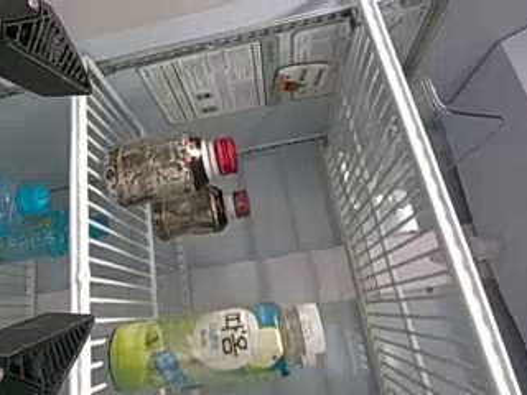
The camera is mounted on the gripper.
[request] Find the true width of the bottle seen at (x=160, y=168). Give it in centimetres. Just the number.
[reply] 6
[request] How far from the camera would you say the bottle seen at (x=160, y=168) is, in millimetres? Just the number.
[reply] 339
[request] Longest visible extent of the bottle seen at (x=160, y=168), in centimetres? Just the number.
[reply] 13
